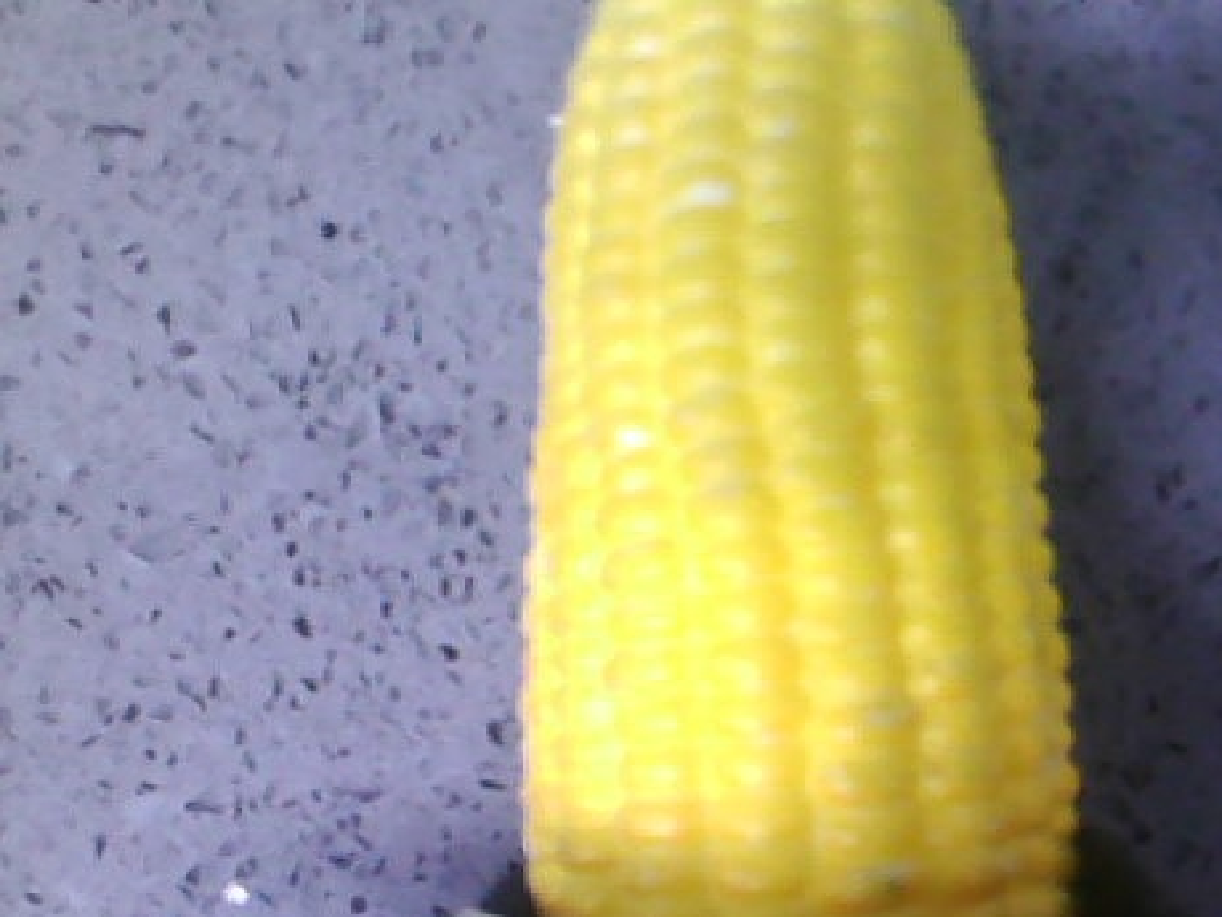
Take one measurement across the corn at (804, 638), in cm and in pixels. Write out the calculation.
Actual span ≈ 4.4 cm
Opposite edges: (526, 649), (1060, 629)
Apparent span = √((1060 − 526)² + (649 − 629)²) = 534 px
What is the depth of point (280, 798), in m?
0.142
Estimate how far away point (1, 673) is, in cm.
14.3
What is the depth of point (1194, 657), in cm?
14.1
